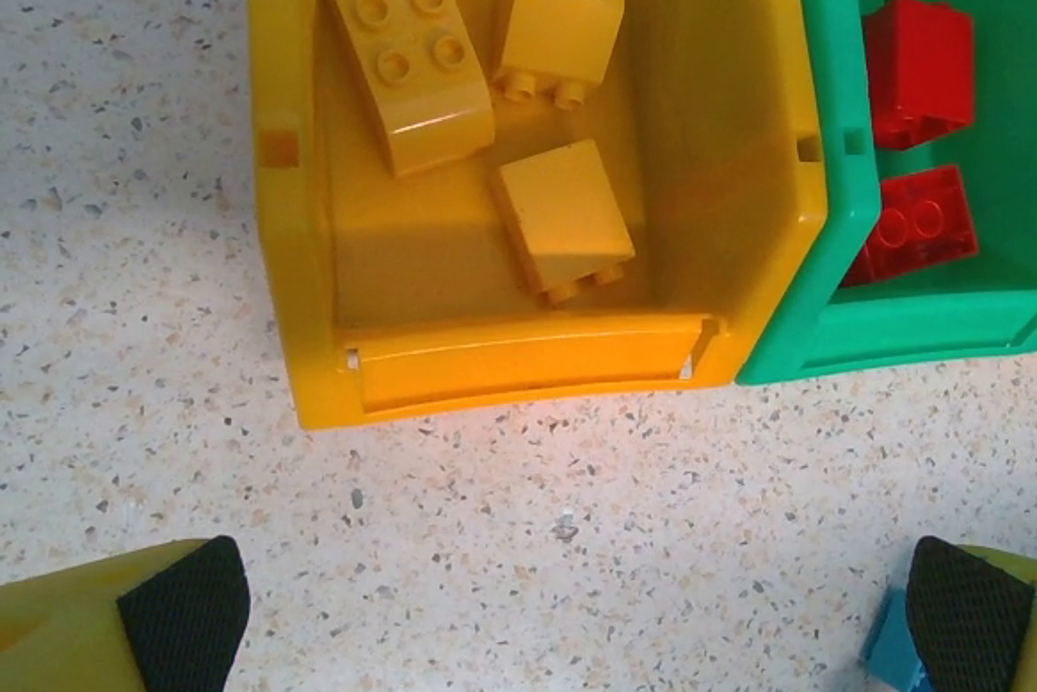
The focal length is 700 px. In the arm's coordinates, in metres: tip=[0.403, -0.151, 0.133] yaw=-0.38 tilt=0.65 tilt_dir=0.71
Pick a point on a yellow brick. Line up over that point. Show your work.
Yellow brick: pixel (395, 6)
Going straight down, the gripper lands at: (447, 474)
Offset right in the image ≈ -0.020 m
Offset up in the image ≈ 0.130 m
Image right, in the arm's axes = (cos(yaw), sin(yaw)) = (cos(-0.38), sin(-0.38)) = (0.929, -0.371)
Image up, in the arm's axes = (-sin(yaw), cos(yaw)) = (0.371, 0.929)
Move = offset right · image right + offset up · image up = -0.020 · (0.929, -0.371) + 0.130 · (0.371, 0.929) = (0.030, 0.128) m
Target = tip + move = (0.403, -0.151) + (0.030, 0.128) = (0.433, -0.023) m
Length of the move = √(0.030² + 0.128²) = 0.131 m
Lined up before the move (within 0.02 m)? 0.131 ≥ 0.02, so no
